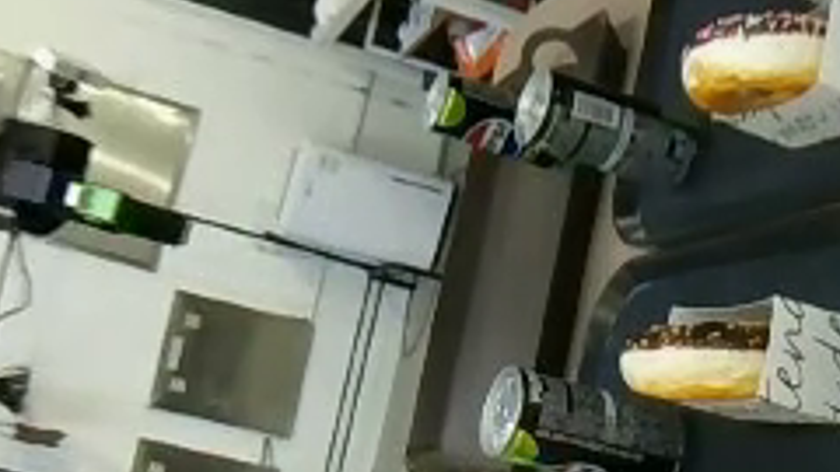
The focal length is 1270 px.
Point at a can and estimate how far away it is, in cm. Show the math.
Pixel: (558, 424)
Edge pixels: (483, 408), (682, 450)
Span in the image = √((682 - 483)² + (450 - 408)²) = 203 px
Physical span ≈ 12.0 cm
Distance from the camera = focal length × physical span / span in the image = 1270 × 12.0 / 203 = 75.1 cm
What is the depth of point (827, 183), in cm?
66.7
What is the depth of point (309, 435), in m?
4.369
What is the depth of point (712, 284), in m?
0.759
